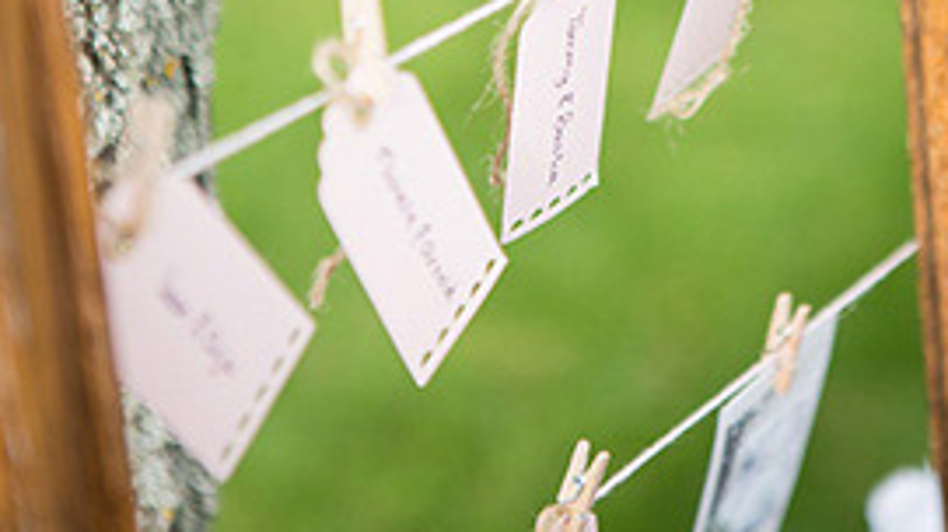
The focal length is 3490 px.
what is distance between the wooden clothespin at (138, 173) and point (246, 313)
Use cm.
The wooden clothespin at (138, 173) and point (246, 313) sit about 5.5 cm from each other.
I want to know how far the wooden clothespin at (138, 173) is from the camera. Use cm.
Seen from the camera, the wooden clothespin at (138, 173) lies at a depth of 67.1 cm.
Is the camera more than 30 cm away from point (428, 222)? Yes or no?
Yes.
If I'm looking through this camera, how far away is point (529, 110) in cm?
The depth at point (529, 110) is 80.5 cm.
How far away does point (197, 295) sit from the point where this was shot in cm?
The depth at point (197, 295) is 70.1 cm.
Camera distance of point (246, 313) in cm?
The distance from the camera to point (246, 313) is 71.3 cm.
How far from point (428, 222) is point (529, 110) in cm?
The distance from point (529, 110) to point (428, 222) is 4.8 cm.
